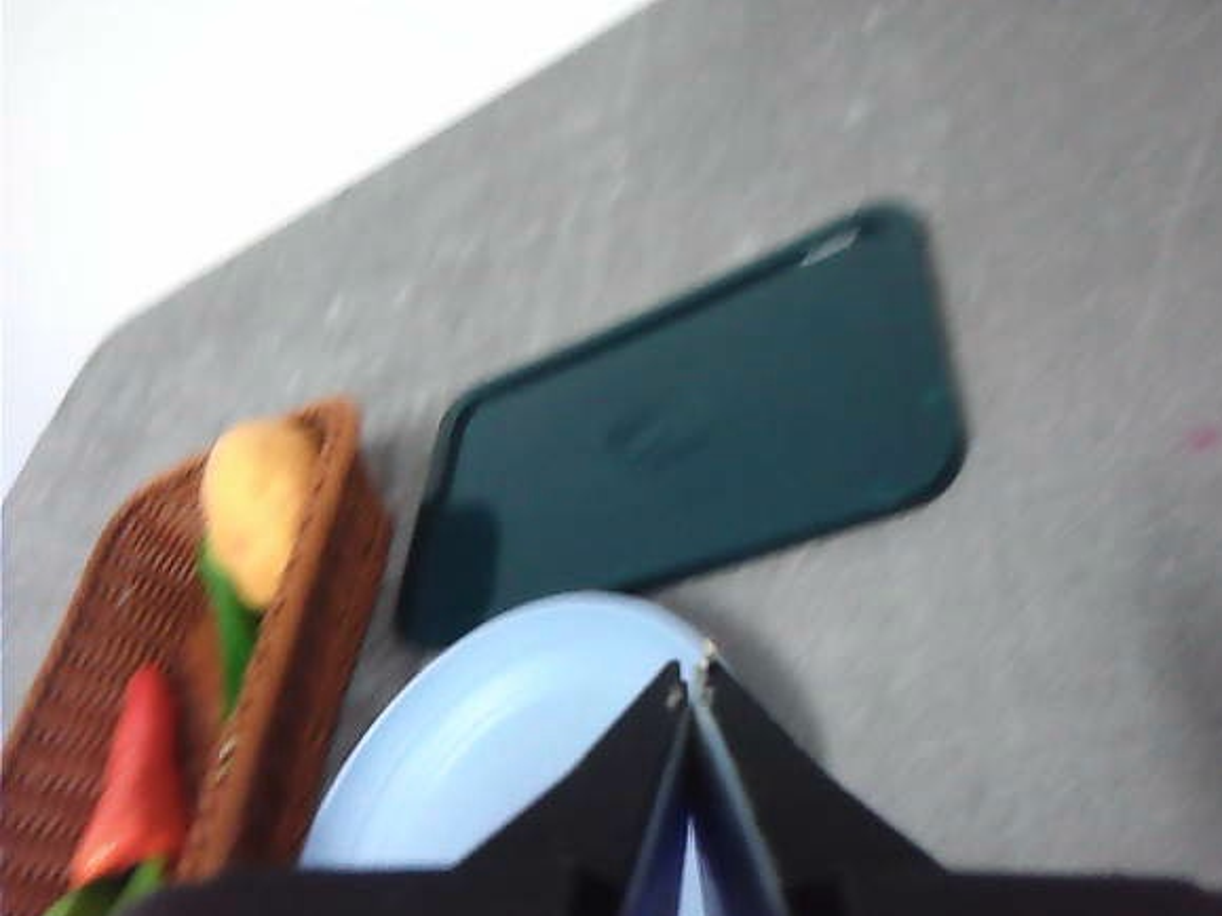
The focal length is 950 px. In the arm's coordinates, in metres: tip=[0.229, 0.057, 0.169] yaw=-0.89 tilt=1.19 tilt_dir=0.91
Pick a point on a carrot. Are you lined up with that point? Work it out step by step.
Carrot: pixel (138, 786)
Where the gripper would land if lowered vertically: below the picture
Gap right in the picture ≈ -0.360 m
Gap up in the picture ≈ 0.139 m
Picture right, in the arm's axes = (cos(yaw), sin(yaw)) = (cos(-0.89), sin(-0.89)) = (0.629, -0.777)
Picture up, in the arm's axes = (-sin(yaw), cos(yaw)) = (0.777, 0.629)
Move = gap right × picture right + gap up × picture up = -0.360 × (0.629, -0.777) + 0.139 × (0.777, 0.629) = (-0.118, 0.367) m
Goal = tip + move = (0.229, 0.057) + (-0.118, 0.367) = (0.111, 0.424) m
Distance to move = √((-0.118)² + 0.367²) = 0.386 m
Lined up (within 0.02 m)? 0.386 ≥ 0.02, so no
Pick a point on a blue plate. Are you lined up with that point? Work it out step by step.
Blue plate: pixel (475, 746)
Where the gripper would land if lowered vertically: below the picture
Gap right in the picture ≈ -0.187 m
Gap up in the picture ≈ 0.124 m
Picture right, in the arm's axes = (cos(yaw), sin(yaw)) = (cos(-0.89), sin(-0.89)) = (0.629, -0.777)
Picture up, in the arm's axes = (-sin(yaw), cos(yaw)) = (0.777, 0.629)
Move = gap right × picture right + gap up × picture up = -0.187 × (0.629, -0.777) + 0.124 × (0.777, 0.629) = (-0.021, 0.223) m
Goal = tip + move = (0.229, 0.057) + (-0.021, 0.223) = (0.208, 0.280) m
Distance to move = √((-0.021)² + 0.223²) = 0.224 m
Lined up (within 0.02 m)? 0.224 ≥ 0.02, so no
